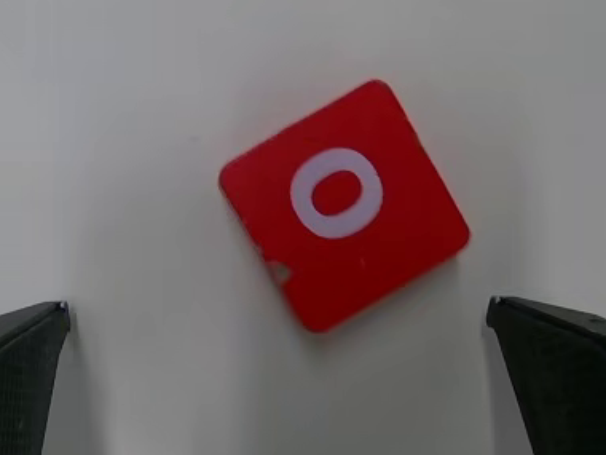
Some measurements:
Question: How far is the point at (463,82) from me, looking through this camera? Roughly is fine. Write numbers in words.
Answer: one hundred twenty-four millimetres

Question: How far does the camera sit from the point at (364,19)? Roughly is fine. Write numbers in words.
Answer: one hundred twenty-two millimetres

Question: Depth estimate for the point at (558,380), please. Roughly is fine. Write numbers in words.
Answer: eighty-seven millimetres

Question: What is the Euclidean distance between the point at (192,358) and the point at (362,391)? Roughly is fine. Write numbers in words.
Answer: thirty-four millimetres

Question: Estimate, in the real 3D scene, the distance from the point at (364,19) to the point at (394,313). Roughly is fine. Write numbers in words.
Answer: fifty-five millimetres

Question: From where this photo was taken, how far away is the point at (362,391)? Roughly is fine. Write numbers in words.
Answer: one hundred twenty-two millimetres

Question: What's the depth to the point at (192,358)? Roughly is fine. Write numbers in words.
Answer: one hundred eighteen millimetres

